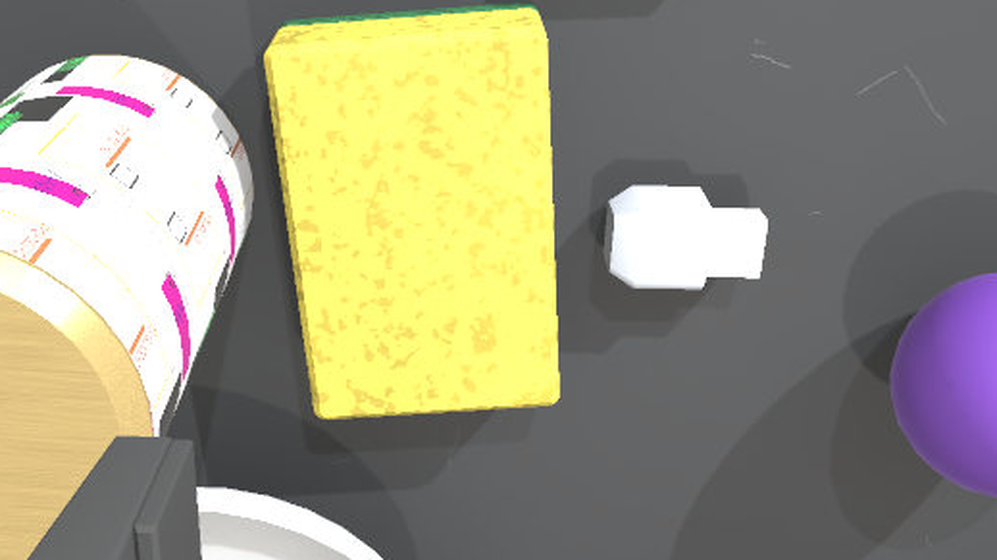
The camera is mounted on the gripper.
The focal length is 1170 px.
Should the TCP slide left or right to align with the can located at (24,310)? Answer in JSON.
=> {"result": "left"}
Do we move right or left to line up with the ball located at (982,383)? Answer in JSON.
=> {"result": "right"}
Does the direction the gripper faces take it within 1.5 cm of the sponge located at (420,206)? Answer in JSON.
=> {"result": false}
